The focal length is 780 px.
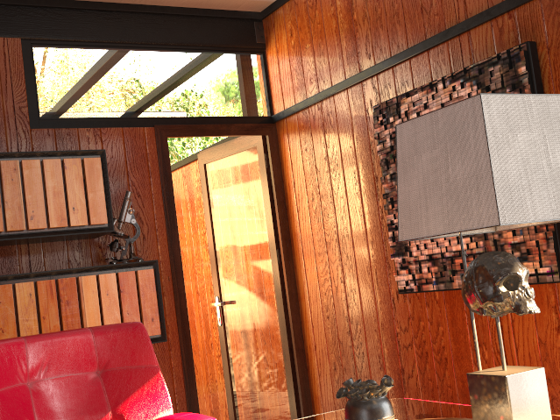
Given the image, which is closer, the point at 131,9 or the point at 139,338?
the point at 139,338

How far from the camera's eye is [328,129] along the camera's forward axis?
403 cm

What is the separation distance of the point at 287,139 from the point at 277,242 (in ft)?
1.92

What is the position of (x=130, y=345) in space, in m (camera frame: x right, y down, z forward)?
(-0.52, 0.47, 2.67)

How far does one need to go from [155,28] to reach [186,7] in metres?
0.22

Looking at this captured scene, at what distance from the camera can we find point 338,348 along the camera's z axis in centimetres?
407

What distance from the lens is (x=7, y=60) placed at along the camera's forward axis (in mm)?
3740

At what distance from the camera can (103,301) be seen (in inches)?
137

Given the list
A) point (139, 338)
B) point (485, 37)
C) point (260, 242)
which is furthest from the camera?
point (260, 242)

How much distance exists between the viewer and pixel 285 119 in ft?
14.4

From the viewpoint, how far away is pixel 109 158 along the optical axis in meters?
3.94

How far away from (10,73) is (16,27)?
0.24 meters

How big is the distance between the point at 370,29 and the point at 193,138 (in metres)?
9.51

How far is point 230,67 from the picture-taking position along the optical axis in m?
4.40

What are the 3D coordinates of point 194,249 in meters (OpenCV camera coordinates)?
(-0.62, 0.28, 5.54)

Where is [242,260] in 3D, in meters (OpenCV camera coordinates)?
(-0.23, 0.31, 4.69)

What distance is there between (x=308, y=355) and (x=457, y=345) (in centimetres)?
119

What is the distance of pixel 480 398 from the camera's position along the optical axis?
176 centimetres

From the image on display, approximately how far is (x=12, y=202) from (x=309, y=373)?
6.25ft

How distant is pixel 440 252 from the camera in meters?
3.28

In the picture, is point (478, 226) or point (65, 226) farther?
point (65, 226)

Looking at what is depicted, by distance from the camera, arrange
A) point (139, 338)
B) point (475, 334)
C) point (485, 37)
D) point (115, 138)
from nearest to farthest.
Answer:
point (475, 334)
point (139, 338)
point (485, 37)
point (115, 138)

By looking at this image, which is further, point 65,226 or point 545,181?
point 65,226
